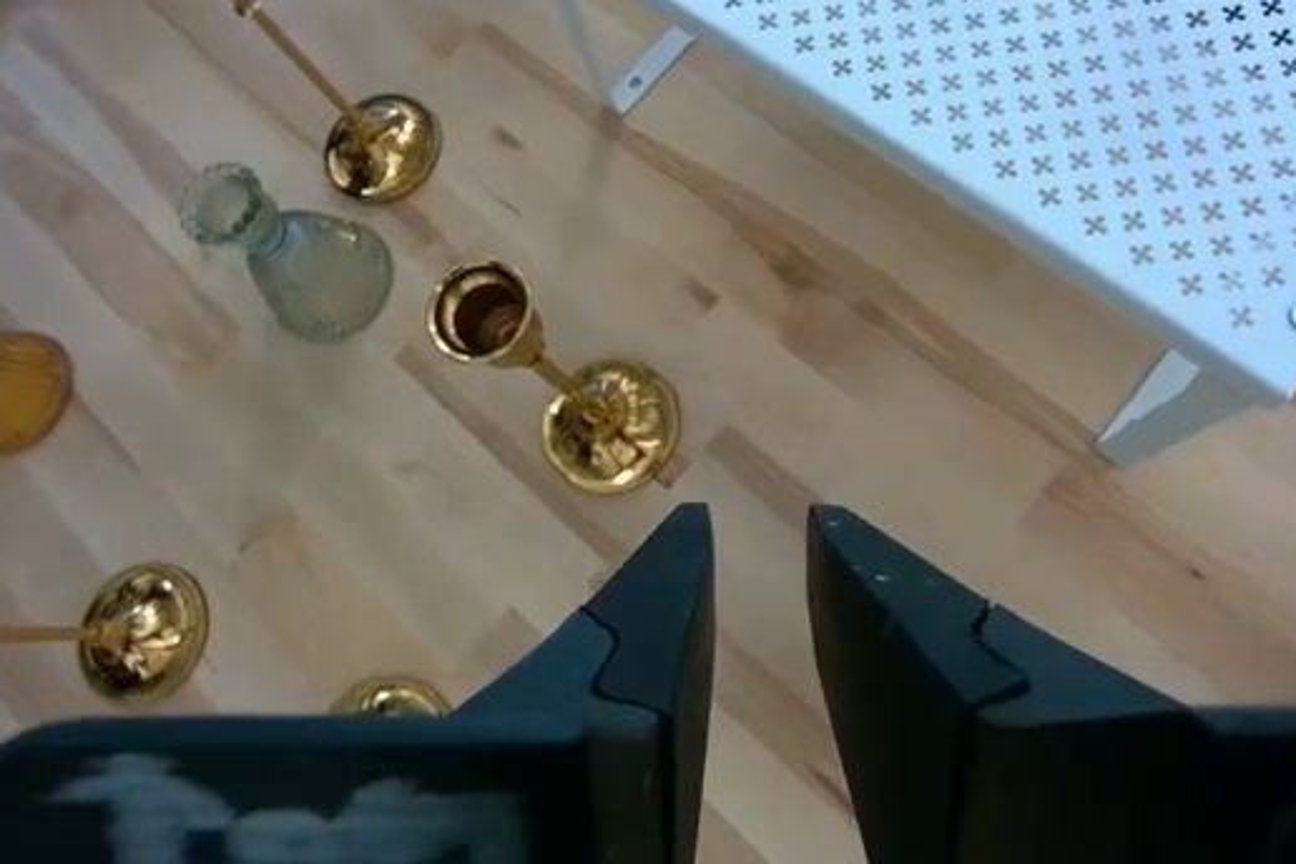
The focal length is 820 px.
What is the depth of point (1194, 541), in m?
0.341
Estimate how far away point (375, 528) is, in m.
0.395
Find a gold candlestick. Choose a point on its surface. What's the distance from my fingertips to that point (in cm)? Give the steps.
Where the fingertips would meet: pixel (778, 545), depth ≈ 10.9 cm
Gold candlestick: pixel (388, 696), depth ≈ 36.9 cm
Ahead = object depth − fingertip depth = 36.9 − 10.9 = 26.0 cm
Right of the fingertips ≈ -15.2 cm
Down from the fingertips ≈ 11.4 cm
Distance = √(ahead² + right² + down²) = √(26.0² + (-15.2)² + 11.4²) = 32.2 cm
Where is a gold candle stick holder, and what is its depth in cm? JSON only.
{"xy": [611, 423], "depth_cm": 38.1}
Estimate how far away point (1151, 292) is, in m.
0.233
